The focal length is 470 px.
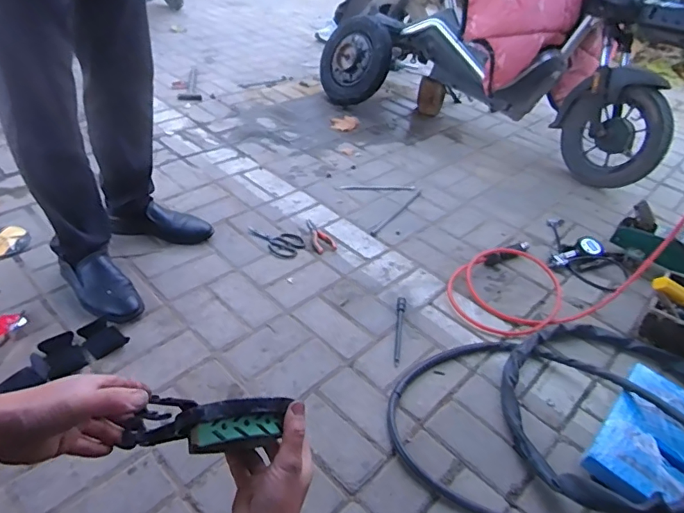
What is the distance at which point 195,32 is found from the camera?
2568 millimetres

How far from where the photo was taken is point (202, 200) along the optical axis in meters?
1.40

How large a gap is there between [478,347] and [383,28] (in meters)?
1.35

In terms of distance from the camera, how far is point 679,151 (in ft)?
6.41

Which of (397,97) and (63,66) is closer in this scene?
(63,66)

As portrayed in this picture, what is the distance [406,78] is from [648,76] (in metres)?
1.00

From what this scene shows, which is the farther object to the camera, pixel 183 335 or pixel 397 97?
pixel 397 97

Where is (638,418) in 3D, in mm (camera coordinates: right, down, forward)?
(526, 288, 855)

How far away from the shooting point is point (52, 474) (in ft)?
2.50

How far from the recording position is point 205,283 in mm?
1139

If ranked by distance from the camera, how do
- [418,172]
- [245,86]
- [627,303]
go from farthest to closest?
1. [245,86]
2. [418,172]
3. [627,303]

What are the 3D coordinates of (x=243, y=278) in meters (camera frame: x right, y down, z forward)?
(-0.245, 0.054, 1.166)

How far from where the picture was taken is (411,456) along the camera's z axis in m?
0.84

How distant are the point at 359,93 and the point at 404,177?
535mm

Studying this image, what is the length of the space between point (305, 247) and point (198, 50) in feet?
5.17

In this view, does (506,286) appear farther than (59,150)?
Yes

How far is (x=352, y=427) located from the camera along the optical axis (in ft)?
2.91

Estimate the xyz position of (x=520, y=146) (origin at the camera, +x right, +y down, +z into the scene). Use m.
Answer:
(0.691, -0.428, 1.858)

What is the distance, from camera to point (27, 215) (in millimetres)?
1277

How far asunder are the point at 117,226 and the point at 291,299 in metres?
0.51

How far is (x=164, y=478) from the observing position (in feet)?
2.58

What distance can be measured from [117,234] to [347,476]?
0.84 m

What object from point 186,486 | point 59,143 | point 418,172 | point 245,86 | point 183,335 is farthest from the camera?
point 245,86
